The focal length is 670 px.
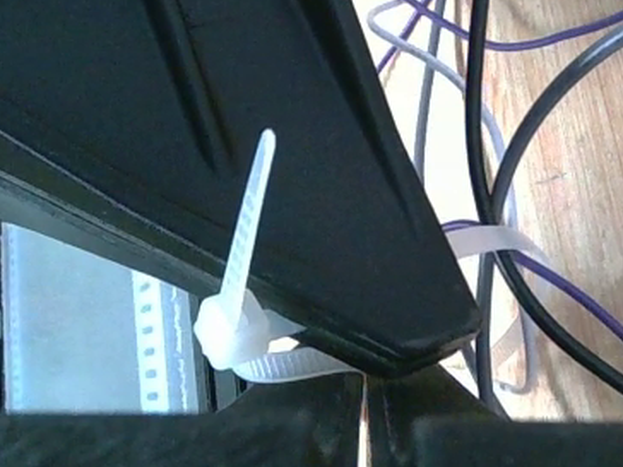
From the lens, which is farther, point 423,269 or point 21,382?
point 21,382

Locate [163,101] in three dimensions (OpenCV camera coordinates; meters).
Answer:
(-0.019, -0.017, 0.089)

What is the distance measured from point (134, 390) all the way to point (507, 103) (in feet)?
0.913

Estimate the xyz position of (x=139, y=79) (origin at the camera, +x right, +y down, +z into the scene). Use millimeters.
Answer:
(-22, -20, 90)

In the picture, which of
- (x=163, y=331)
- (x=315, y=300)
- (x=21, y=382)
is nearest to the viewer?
(x=315, y=300)

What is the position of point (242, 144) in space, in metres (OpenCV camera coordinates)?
(-0.009, -0.011, 0.088)

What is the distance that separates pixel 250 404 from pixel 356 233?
0.97 inches

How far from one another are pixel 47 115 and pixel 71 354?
43.2 centimetres

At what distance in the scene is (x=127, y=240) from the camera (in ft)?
0.299

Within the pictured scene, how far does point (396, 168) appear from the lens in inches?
3.47

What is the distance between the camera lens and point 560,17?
0.145 m

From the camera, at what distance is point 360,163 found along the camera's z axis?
89 mm

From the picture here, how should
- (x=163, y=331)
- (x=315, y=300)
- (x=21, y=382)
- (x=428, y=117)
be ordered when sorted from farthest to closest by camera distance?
1. (x=21, y=382)
2. (x=163, y=331)
3. (x=428, y=117)
4. (x=315, y=300)

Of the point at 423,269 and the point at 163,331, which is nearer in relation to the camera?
the point at 423,269

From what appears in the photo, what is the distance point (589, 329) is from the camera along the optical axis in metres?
0.138

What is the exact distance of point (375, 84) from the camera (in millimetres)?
90

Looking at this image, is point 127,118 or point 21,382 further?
point 21,382

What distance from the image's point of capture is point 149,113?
3.47 inches

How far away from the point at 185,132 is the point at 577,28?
97 millimetres

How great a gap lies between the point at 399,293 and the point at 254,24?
0.143 feet

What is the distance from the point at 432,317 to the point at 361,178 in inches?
0.80

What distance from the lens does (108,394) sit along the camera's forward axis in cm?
40.7

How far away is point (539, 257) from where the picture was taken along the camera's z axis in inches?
5.56
